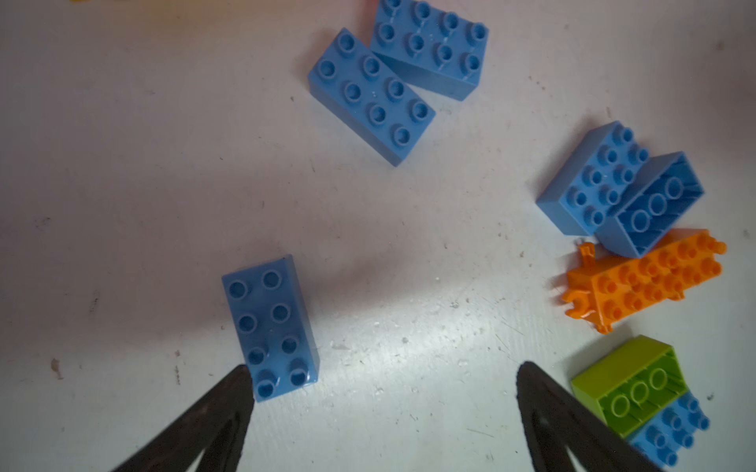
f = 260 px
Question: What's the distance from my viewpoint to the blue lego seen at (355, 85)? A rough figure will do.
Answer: 13 cm

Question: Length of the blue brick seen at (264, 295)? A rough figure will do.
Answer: 6 cm

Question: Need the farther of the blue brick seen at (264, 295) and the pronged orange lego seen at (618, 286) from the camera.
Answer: the pronged orange lego

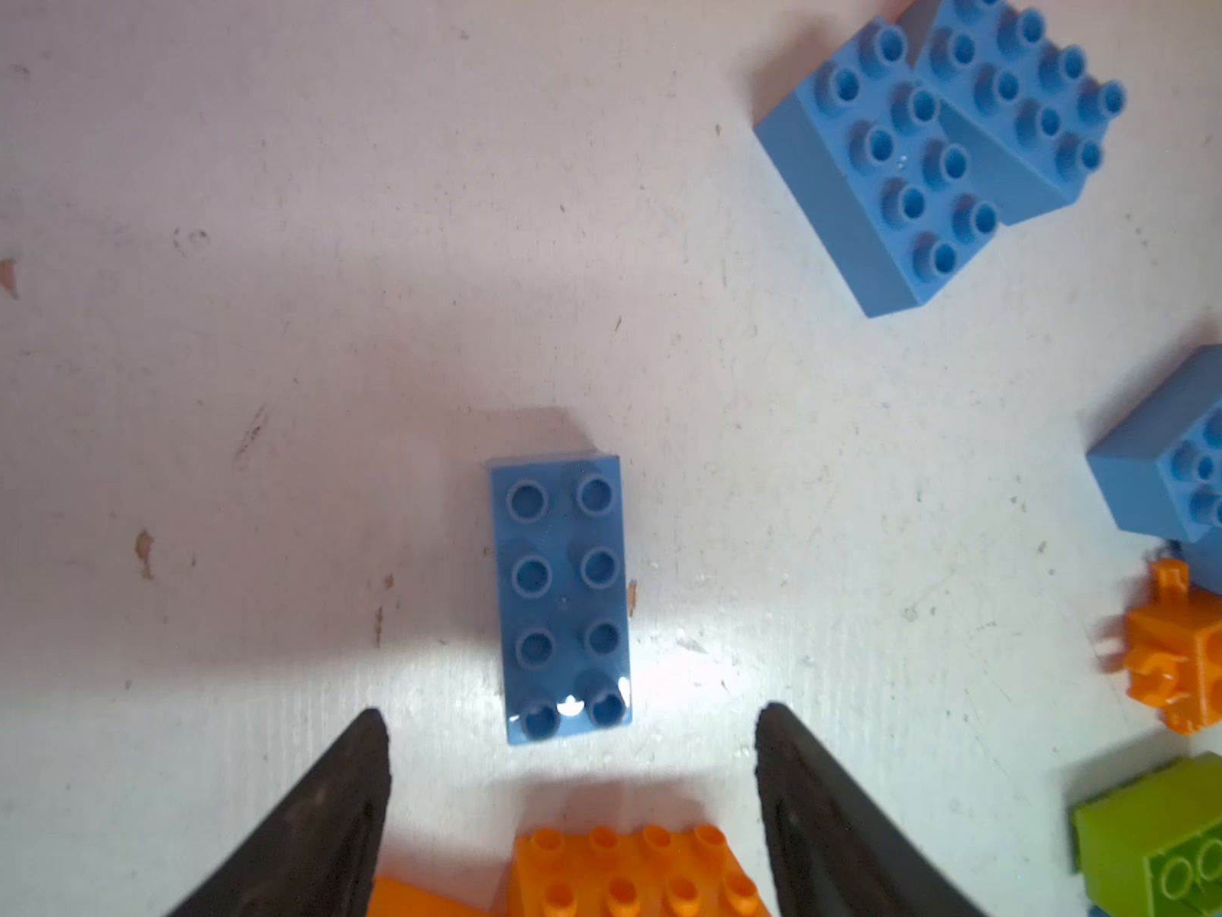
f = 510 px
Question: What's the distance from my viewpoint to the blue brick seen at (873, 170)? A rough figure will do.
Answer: 13 cm

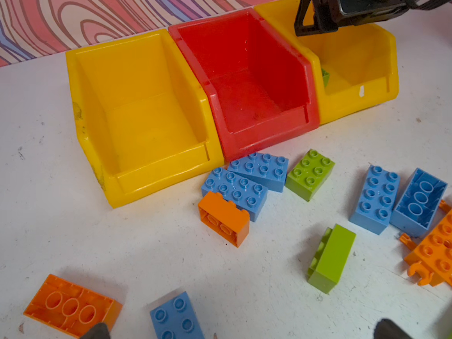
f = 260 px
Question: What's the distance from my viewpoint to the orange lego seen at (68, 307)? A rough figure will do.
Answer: 21 cm

